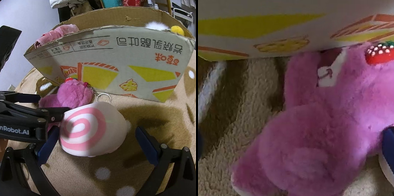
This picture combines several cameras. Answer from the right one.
Input: How far is the surface at column 364, row 61 located from the surface at column 279, row 75? Use inches.
Output: Just about 2in.
Input: Which of the purple plush toy at column 323, row 126 and the surface at column 240, row 151 is the camera farther from?
Output: The surface at column 240, row 151 is further.
Input: What's the z-distance of the strawberry charm at column 381, row 51 from the camera? Use inches.
Output: Its depth is about 4in.
